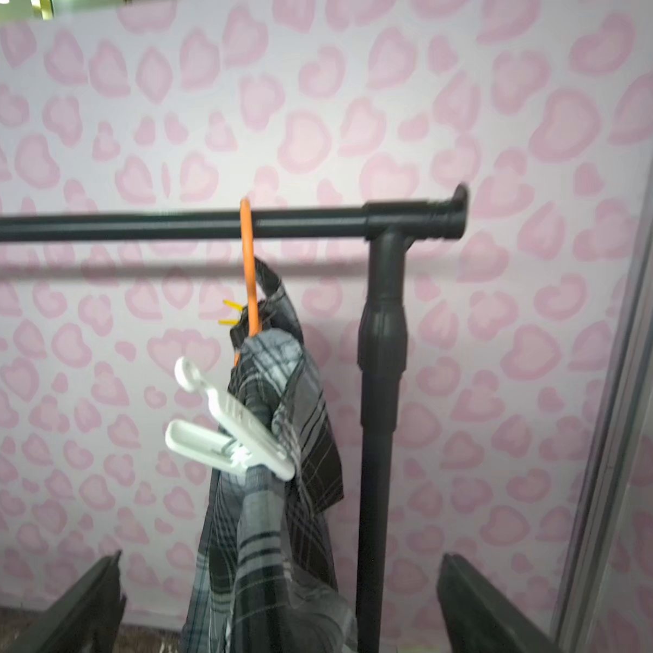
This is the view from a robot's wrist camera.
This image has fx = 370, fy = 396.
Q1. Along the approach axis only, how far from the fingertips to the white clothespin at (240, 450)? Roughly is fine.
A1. Approximately 0.06m

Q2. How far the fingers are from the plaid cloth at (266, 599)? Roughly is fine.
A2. Approximately 0.03m

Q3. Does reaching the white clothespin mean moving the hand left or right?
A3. Left

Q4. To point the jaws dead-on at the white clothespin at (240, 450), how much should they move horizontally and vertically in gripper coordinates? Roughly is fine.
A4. Left: 0.02m and down: 0.03m

